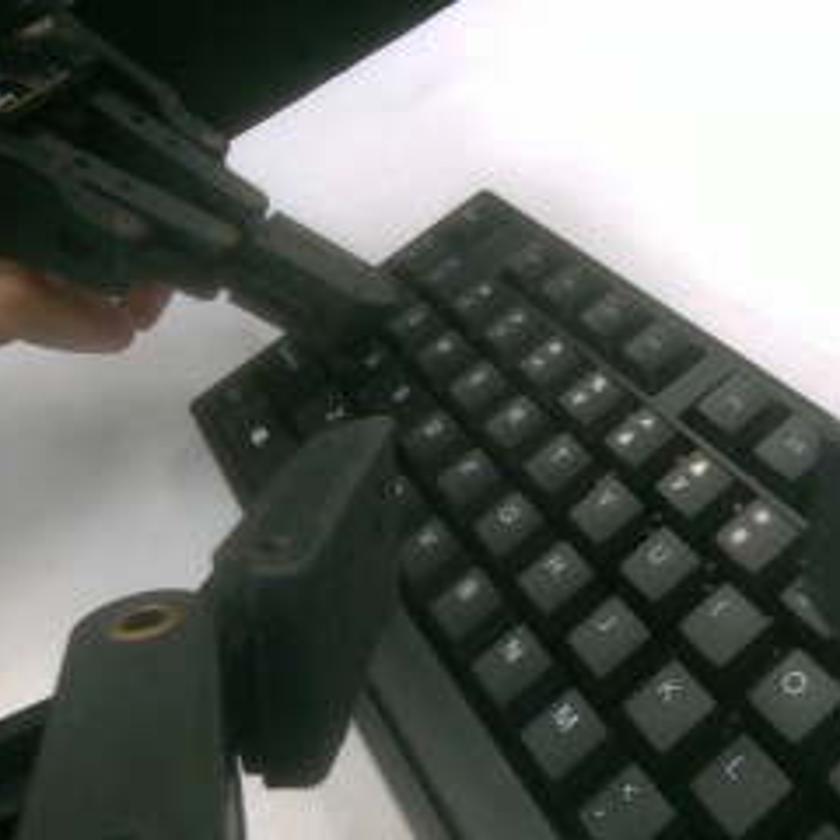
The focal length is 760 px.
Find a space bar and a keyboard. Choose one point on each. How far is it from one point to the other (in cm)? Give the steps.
Space bar: at (467, 782), depth ≈ 15.1 cm
Keyboard: at (621, 691), depth ≈ 15.4 cm
Offset across the image ≈ 3.6 cm
Depth offset = 15.4 − 15.1 = 0.3 cm
Straight-line distance = √(offset across the image² + depth offset²) = √(3.6² + 0.3²) = 3.6 cm
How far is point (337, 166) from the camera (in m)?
0.348
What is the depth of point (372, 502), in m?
0.087
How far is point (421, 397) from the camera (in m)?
0.216
